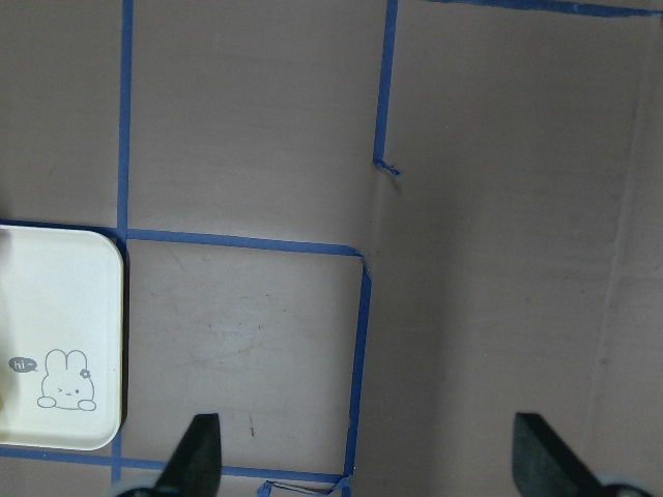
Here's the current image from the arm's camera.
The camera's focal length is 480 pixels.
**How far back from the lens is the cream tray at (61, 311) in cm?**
47.2cm

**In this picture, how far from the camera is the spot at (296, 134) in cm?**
45.2cm

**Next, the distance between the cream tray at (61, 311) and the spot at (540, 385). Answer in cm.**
48.2cm

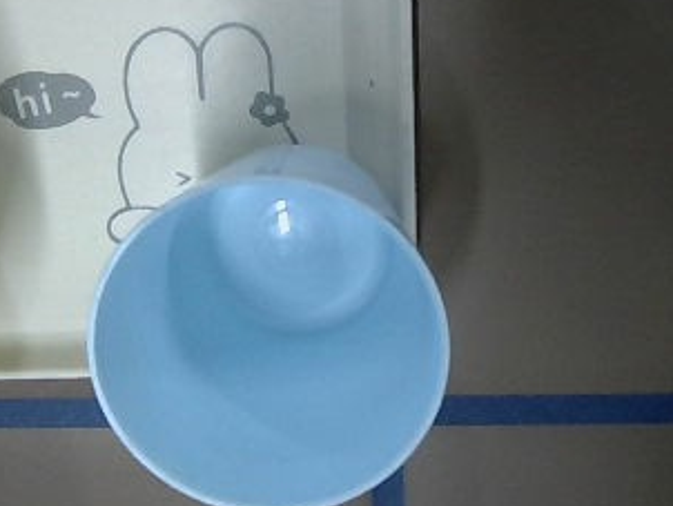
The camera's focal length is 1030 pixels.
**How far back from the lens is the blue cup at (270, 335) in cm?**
29.4cm

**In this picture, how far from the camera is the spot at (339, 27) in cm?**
28.0cm

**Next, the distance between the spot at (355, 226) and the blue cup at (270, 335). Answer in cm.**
3.9cm

